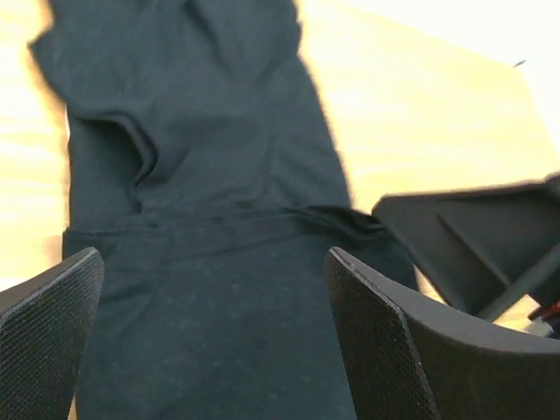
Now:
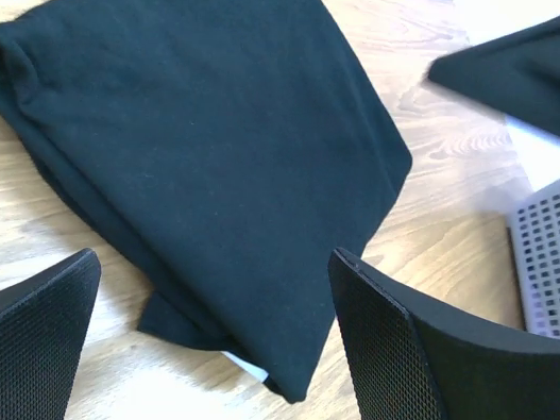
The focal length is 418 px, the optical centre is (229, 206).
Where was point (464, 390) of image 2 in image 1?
on the gripper
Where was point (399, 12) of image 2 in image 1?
[464, 108]
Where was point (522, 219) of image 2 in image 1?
out of view
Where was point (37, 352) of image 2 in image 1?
on the gripper
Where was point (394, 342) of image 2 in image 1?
on the gripper
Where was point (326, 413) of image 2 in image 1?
out of view
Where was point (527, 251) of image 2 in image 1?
out of view
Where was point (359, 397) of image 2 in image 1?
on the gripper
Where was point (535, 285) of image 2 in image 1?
out of view
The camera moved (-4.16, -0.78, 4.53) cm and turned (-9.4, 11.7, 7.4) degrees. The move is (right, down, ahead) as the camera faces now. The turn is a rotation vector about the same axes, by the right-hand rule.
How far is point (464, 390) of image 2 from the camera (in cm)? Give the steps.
In image 1: it moves with the camera, so can't triangulate
Depth ≈ 6.4 cm
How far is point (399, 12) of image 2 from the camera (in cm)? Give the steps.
In image 1: (464, 108)
Lens distortion: small
Without the rotation = (464, 108) rotated by (9.4, -11.7, -7.4) degrees = (354, 20)
Parallax in x = 354 − 399 = -45 px
Pixels from centre = 354 − 229 = 125 px
Depth = (focal length × move right − pixels from centre × move ahead) / parallax = (418 × (-4.16) − 125 × 4.53) / (-45) = (-1738.88 − 566.25) / (-45) = -2305.13 / (-45) = 51.2 cm
